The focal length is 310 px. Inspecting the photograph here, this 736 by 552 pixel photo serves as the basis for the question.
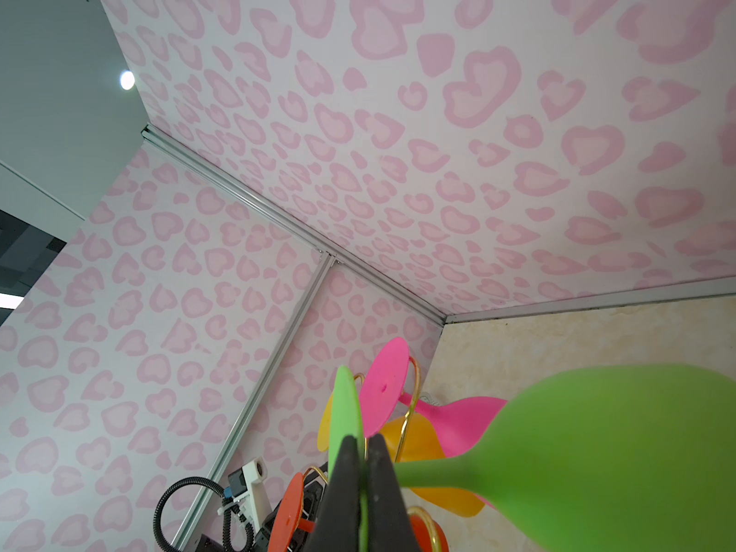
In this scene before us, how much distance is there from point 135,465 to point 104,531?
0.408 feet

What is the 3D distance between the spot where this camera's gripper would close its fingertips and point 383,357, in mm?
173

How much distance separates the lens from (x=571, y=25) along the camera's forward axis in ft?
0.89

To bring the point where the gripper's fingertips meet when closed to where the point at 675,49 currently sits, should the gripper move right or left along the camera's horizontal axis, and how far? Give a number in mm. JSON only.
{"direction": "right", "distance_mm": 248}

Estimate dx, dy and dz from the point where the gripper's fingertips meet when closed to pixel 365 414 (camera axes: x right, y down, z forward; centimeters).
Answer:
(0.2, 5.1, 14.8)

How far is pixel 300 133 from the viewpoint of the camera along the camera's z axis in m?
0.56

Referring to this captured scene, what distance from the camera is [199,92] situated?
598mm

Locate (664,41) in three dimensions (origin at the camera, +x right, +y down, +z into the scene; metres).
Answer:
(0.235, -0.175, 0.253)

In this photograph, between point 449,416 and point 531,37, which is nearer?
point 449,416

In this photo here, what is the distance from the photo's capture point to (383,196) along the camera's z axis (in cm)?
60.0

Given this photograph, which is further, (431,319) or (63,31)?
(63,31)

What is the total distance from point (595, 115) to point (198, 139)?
2.580ft

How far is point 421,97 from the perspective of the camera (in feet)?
1.29

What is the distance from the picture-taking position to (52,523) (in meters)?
0.62

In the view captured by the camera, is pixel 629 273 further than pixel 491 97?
Yes

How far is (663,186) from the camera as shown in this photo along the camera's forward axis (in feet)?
1.14

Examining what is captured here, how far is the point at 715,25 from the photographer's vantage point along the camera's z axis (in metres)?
0.23

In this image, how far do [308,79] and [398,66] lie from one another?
0.494ft

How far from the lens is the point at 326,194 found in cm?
69.2

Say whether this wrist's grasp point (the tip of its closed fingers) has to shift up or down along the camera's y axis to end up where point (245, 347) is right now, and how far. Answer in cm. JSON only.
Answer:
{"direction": "down", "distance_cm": 12.5}

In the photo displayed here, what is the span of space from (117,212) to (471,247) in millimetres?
841

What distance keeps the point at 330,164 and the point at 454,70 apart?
30.1 cm

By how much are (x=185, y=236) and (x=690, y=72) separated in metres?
0.91

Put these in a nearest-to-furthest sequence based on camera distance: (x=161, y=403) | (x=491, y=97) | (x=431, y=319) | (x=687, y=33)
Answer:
(x=687, y=33)
(x=491, y=97)
(x=161, y=403)
(x=431, y=319)

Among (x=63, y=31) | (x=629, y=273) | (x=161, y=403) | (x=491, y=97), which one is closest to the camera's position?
(x=491, y=97)

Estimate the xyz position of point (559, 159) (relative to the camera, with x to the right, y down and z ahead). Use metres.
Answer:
(0.228, -0.129, 0.375)

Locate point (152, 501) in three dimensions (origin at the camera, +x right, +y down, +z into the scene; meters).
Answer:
(-0.489, 0.476, 0.681)
